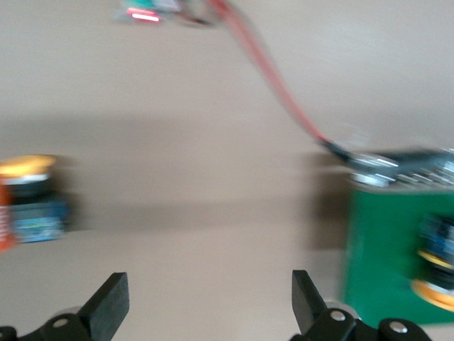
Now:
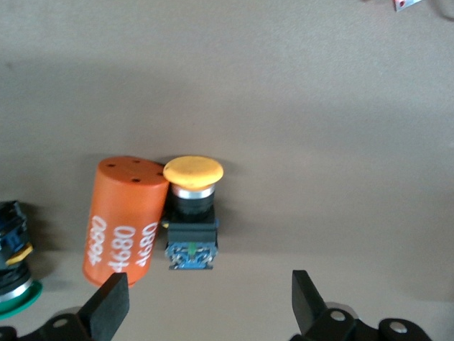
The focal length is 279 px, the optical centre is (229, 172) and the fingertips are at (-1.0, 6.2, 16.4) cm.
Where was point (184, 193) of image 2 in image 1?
[14, 181]
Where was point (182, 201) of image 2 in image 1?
[15, 186]
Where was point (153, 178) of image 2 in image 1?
out of view
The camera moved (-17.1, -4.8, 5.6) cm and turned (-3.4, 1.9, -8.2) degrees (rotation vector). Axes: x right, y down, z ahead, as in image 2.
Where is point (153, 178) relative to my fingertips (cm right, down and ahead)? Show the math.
Match in image 1: out of view, so can't triangulate
Depth ≈ 17.7 cm
Right of the camera = (x - centre x) × depth / focal length = (153 - 229) × 17.7 / 279 = -4.8 cm
Down from the camera = (y - centre y) × depth / focal length = (178 - 172) × 17.7 / 279 = 0.4 cm
Offset = (right, down, depth) - fingertips = (-4.8, 0.4, 17.7) - (-1.0, 6.2, 16.4) = (-3.8, -5.8, 1.3) cm
Is that point where the fingertips would close? no
